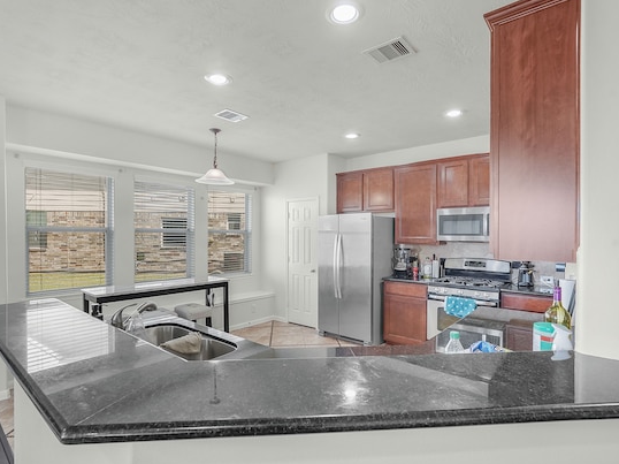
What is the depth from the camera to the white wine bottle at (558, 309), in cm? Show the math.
Edges: (557, 286), (557, 324)
Actual size across the view ≈ 16.8 cm
Size in the image = 324 − 286 = 38 px
Focal length ≈ 350 px
Distance from the camera = focal length × actual size / size in the image = 350 × 16.8 / 38 = 154.7 cm
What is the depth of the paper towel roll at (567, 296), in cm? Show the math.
Edges: (570, 279), (570, 313)
Actual size across the view ≈ 19.1 cm
Size in the image = 313 − 279 = 34 px
Distance from the camera = focal length × actual size / size in the image = 350 × 19.1 / 34 = 196.6 cm
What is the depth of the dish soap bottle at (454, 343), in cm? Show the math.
Edges: (454, 330), (454, 353)
Actual size across the view ≈ 10.3 cm
Size in the image = 353 − 330 = 23 px
Distance from the camera = focal length × actual size / size in the image = 350 × 10.3 / 23 = 156.7 cm
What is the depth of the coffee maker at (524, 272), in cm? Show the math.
Edges: (525, 261), (525, 287)
Actual size across the view ≈ 28.7 cm
Size in the image = 287 − 261 = 26 px
Distance from the camera = focal length × actual size / size in the image = 350 × 28.7 / 26 = 386.3 cm
